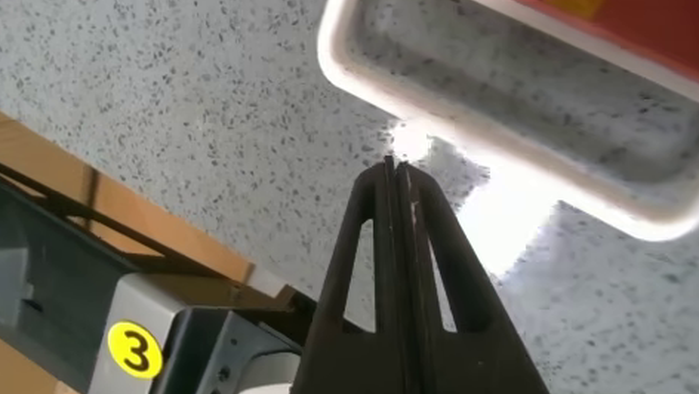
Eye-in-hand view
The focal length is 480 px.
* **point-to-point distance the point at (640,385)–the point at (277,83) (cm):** 22
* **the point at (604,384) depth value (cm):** 22
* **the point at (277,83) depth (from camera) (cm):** 23
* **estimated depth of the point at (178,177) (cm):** 27
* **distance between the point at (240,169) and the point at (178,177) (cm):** 4
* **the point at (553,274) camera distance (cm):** 21
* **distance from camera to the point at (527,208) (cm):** 21
